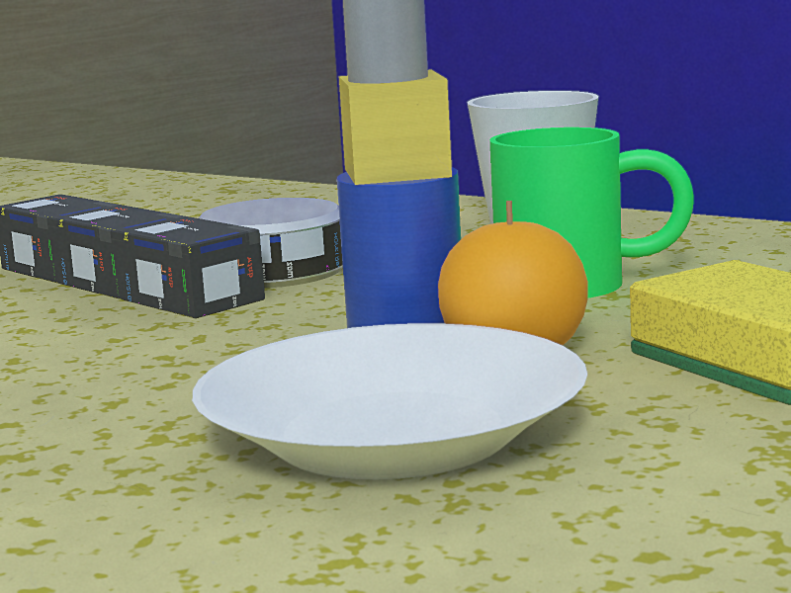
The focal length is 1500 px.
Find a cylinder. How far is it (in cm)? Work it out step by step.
Pixel: (395, 247)
Edge pixels: (342, 250), (453, 245)
Size in the image = √((453 − 342)² + (250 − 245)²) = 111 px
Physical size ≈ 5.1 cm
Distance = focal length × physical size ÷ size in the image = 1500 × 5.1 ÷ 111 = 68.9 cm
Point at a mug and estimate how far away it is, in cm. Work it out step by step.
Pixel: (582, 194)
Edge pixels: (510, 132), (660, 251)
Size in the image = √((660 − 510)² + (251 − 132)²) = 191 px
Physical size ≈ 10.0 cm
Distance = focal length × physical size ÷ size in the image = 1500 × 10.0 ÷ 191 = 78.5 cm
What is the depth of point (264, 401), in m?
0.590
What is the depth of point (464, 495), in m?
0.512
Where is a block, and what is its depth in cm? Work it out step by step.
Pixel: (395, 129)
Edge pixels: (342, 130), (448, 123)
Size in the image = √((448 − 342)² + (130 − 123)²) = 106 px
Physical size ≈ 4.9 cm
Distance = focal length × physical size ÷ size in the image = 1500 × 4.9 ÷ 106 = 69.3 cm
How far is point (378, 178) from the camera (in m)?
0.666
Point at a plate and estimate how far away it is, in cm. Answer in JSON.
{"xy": [390, 396], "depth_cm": 60.7}
